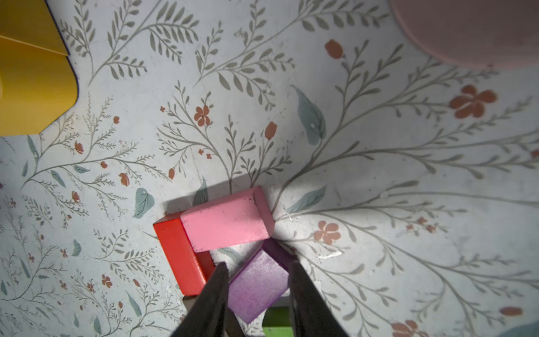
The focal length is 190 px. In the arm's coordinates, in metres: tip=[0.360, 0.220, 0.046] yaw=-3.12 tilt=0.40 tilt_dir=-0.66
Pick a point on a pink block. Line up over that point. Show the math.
Pink block: at (227, 221)
Going straight down, the gripper lands at: (280, 232)
Error right in the image ~ -0.031 m
Error up in the image ~ 0.011 m
Image right, in the arm's axes = (cos(yaw), sin(yaw)) = (cos(-3.12), sin(-3.12)) = (-1.000, -0.022)
Image up, in the arm's axes = (-sin(yaw), cos(yaw)) = (0.022, -1.000)
Move = error right * image right + error up * image up = -0.031 * (-1.000, -0.022) + 0.011 * (0.022, -1.000) = (0.031, -0.010) m
Goal = tip + move = (0.360, 0.220) + (0.031, -0.010) = (0.391, 0.210) m
Distance to move = sqrt(0.031**2 + (-0.010)**2) = 0.033 m
Already lined up (within 0.02 m)? 0.033 >= 0.02, so no
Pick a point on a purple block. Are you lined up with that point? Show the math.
Purple block: at (257, 286)
Going straight down, the gripper lands at: (280, 232)
Error right in the image ~ -0.012 m
Error up in the image ~ -0.033 m
Image right, in the arm's axes = (cos(yaw), sin(yaw)) = (cos(-3.12), sin(-3.12)) = (-1.000, -0.022)
Image up, in the arm's axes = (-sin(yaw), cos(yaw)) = (0.022, -1.000)
Move = error right * image right + error up * image up = -0.012 * (-1.000, -0.022) + (-0.033) * (0.022, -1.000) = (0.011, 0.033) m
Goal = tip + move = (0.360, 0.220) + (0.011, 0.033) = (0.371, 0.253) m
Distance to move = sqrt(0.011**2 + 0.033**2) = 0.035 m
Lined up (within 0.02 m)? 0.035 >= 0.02, so no
